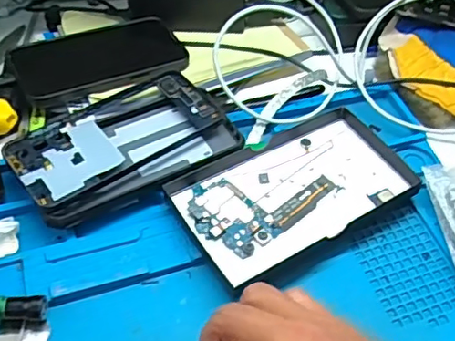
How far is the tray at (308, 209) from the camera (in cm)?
44.7
